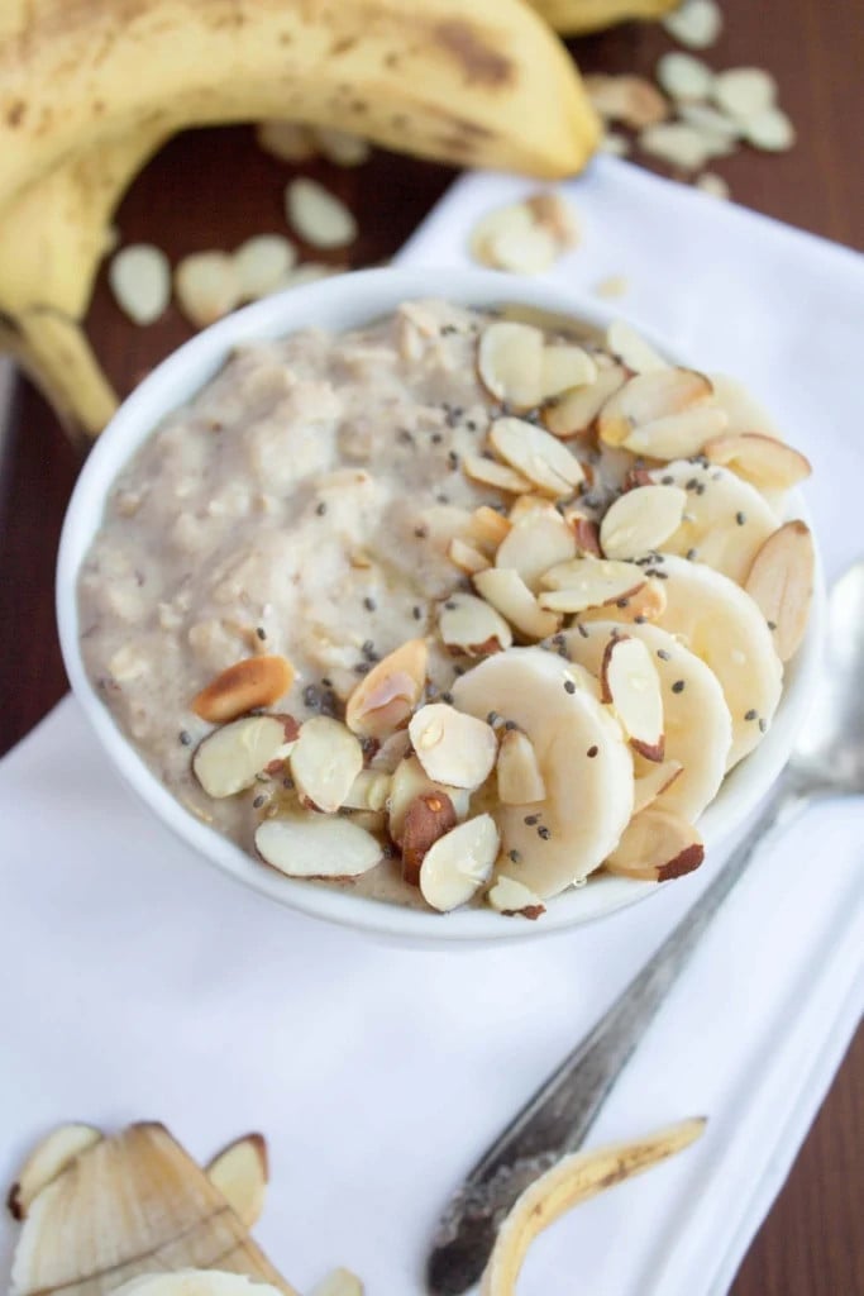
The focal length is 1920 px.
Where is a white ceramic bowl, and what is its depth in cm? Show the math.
Pixel: (203, 839)
Opposite edges: (186, 346), (581, 922)
Size in pixels = sqrt((581 - 186)**2 + (922 - 346)**2) = 698 px
Physical size ~ 11.6 cm
Distance from the camera = focal length * physical size / size in pixels = 1920 * 11.6 / 698 = 31.9 cm
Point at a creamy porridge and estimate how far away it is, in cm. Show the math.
Pixel: (452, 603)
Opposite edges: (85, 618), (805, 587)
Size in pixels = sqrt((805 - 85)**2 + (618 - 587)**2) = 721 px
Physical size ~ 11.7 cm
Distance from the camera = focal length * physical size / size in pixels = 1920 * 11.7 / 721 = 31.2 cm
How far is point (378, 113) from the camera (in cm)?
40.4
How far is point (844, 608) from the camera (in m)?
0.368
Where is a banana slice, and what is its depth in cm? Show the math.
Pixel: (561, 762)
Opposite edges: (528, 648), (582, 876)
Size in pixels = sqrt((582 - 528)**2 + (876 - 648)**2) = 234 px
Physical size ~ 3.6 cm
Distance from the camera = focal length * physical size / size in pixels = 1920 * 3.6 / 234 = 29.5 cm
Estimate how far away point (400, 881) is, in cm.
29.9
